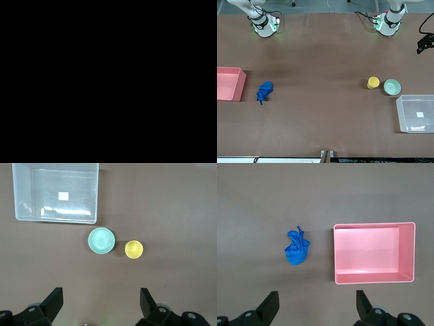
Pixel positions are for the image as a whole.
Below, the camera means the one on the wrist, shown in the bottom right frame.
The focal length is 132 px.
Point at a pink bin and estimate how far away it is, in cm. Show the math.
Position in the image: (373, 278)
Endpoints: (334, 254), (414, 252)
Apparent size = sqrt((414 - 334)^2 + (254 - 252)^2) = 80 px
Actual size: about 33.2 cm
Depth = focal length * actual size / apparent size = 132 * 33.2 / 80 = 54.8 cm
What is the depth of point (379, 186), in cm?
59.0
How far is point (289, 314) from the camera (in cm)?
64.3
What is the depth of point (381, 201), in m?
0.596
